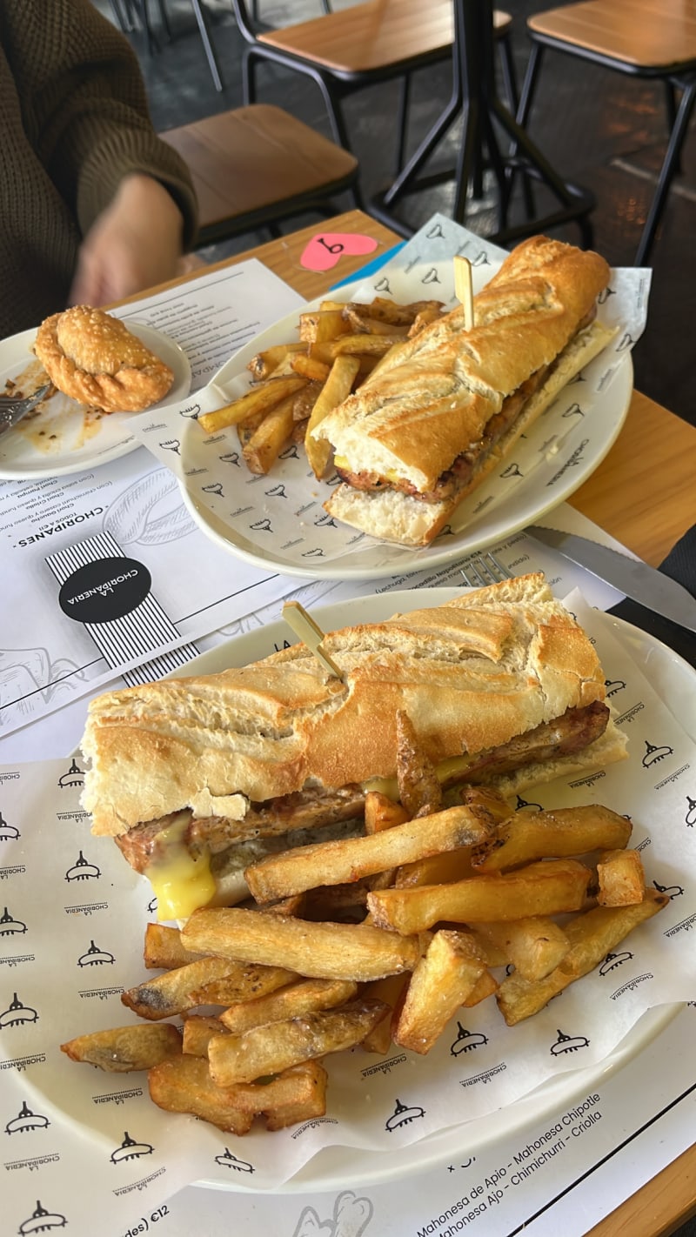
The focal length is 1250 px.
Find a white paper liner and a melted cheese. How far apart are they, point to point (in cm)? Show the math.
White paper liner: pixel (301, 498), depth ≈ 67.5 cm
Melted cheese: pixel (179, 877), depth ≈ 47.8 cm
Offset in the image plane ≈ 16.9 cm
Depth offset = 67.5 − 47.8 = 19.7 cm
Total distance = √(offset in the image plane² + depth offset²) = √(16.9² + 19.7²) = 26.0 cm
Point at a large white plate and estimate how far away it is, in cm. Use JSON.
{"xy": [564, 1084], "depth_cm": 41.8}
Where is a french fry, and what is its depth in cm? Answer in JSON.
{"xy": [364, 853], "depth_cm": 44.6}
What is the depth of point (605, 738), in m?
0.511
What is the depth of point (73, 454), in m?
0.714
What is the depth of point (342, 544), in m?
0.641
